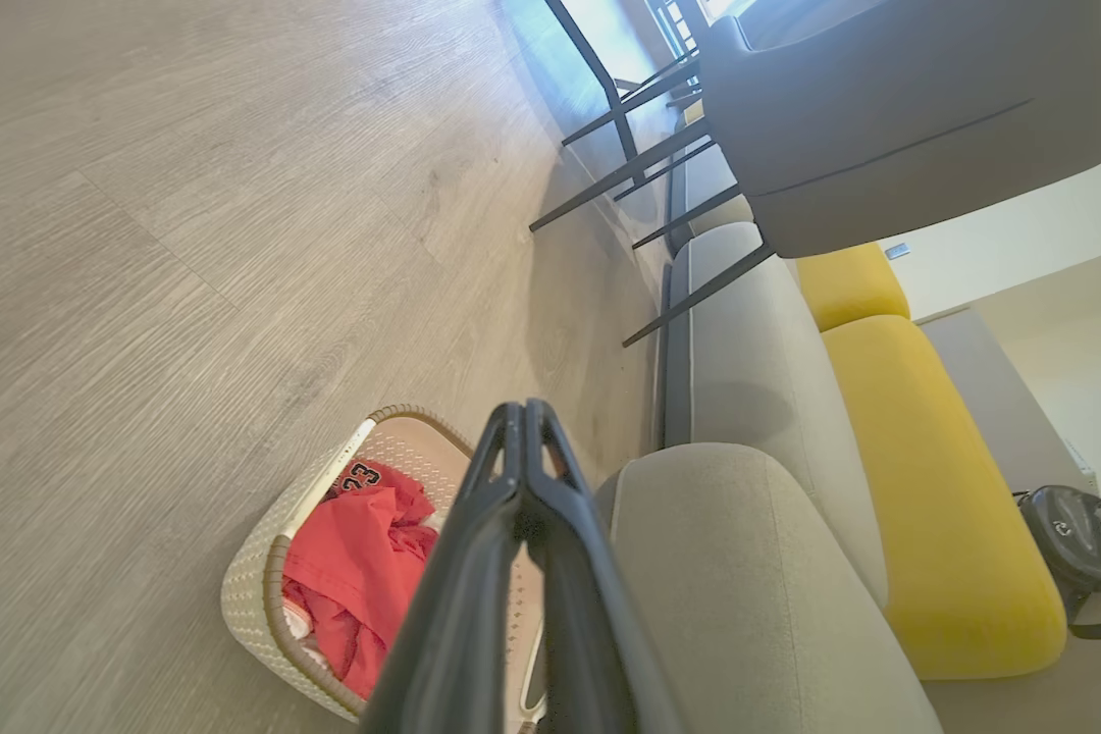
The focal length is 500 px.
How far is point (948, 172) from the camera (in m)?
0.789
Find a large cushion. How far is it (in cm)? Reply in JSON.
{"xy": [771, 635], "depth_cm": 52.1}
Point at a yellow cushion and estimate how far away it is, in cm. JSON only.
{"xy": [975, 610], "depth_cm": 112.9}
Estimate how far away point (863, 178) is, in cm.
85.0
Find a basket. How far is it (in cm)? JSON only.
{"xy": [404, 439], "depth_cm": 49.8}
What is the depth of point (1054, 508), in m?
1.409
